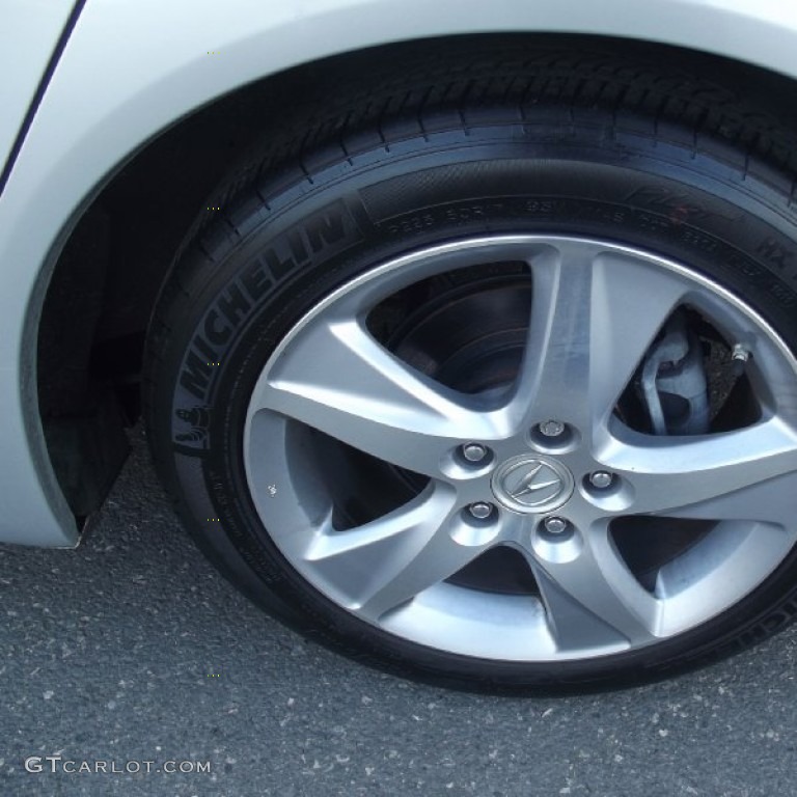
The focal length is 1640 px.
In camera coordinates, the brake caliper has a depth of 141 centimetres.
The black tire at (539,186) has a depth from the camera of 123 centimetres.
From the lens, the acura logo center cap is about 137 centimetres away.
In this image, the depth of the silver alloy wheel at (532,465) is roughly 136 centimetres.
The photo places the tire at (533,370) at a depth of 131 centimetres.
The point at (793,593) appears at a camera distance of 144 centimetres.
